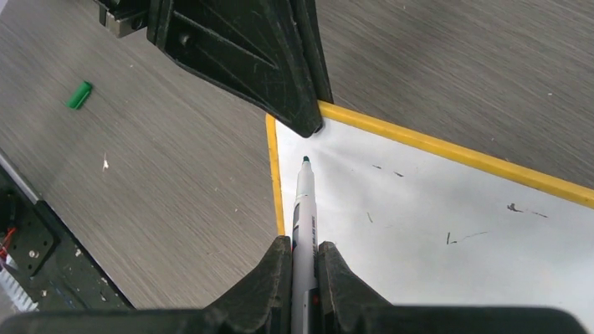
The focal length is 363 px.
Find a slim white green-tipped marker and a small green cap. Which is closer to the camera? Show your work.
Slim white green-tipped marker: at (302, 201), depth ≈ 15.6 cm
Small green cap: at (78, 94), depth ≈ 46.4 cm
Compare the depths: 15.6 < 46.4
Closer: slim white green-tipped marker
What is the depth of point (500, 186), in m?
0.15
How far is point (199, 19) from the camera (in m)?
0.16
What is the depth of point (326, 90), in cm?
17.7
